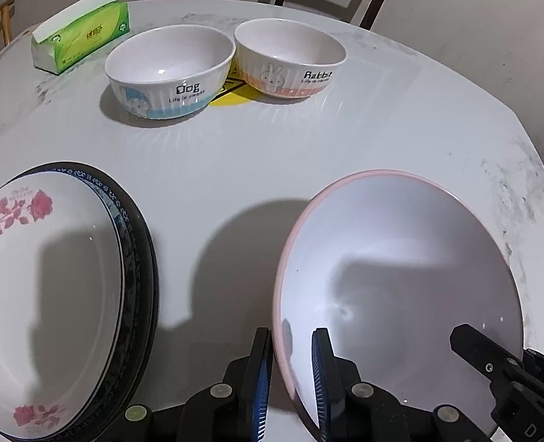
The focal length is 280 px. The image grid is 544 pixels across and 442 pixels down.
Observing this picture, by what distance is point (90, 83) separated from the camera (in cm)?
25.9

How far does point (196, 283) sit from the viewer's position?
0.580 feet

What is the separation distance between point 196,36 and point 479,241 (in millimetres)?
301

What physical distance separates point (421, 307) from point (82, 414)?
0.216 metres

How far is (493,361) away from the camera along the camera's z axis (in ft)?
0.323

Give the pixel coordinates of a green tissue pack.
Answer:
(80,35)

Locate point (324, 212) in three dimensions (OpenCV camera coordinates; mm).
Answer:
(25, -4, 134)

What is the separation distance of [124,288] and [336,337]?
0.127 m

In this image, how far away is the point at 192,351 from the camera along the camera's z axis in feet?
0.511

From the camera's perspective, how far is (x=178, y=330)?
6.31 inches

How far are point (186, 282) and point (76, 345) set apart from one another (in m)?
0.087

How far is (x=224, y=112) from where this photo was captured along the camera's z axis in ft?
0.843

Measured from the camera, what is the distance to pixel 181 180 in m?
0.212

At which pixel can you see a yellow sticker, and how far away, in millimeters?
[230,89], 276 millimeters

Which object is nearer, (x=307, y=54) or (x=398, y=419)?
(x=398, y=419)

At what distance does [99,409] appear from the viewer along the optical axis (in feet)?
0.333

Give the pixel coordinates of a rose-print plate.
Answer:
[34, 300]

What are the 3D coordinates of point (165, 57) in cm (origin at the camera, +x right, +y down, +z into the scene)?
(-11.1, -17.2, 24.2)

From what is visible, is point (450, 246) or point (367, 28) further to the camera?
point (367, 28)

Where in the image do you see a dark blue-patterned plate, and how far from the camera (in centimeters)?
(134, 246), 15.1 centimeters

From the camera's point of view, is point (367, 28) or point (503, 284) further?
point (367, 28)
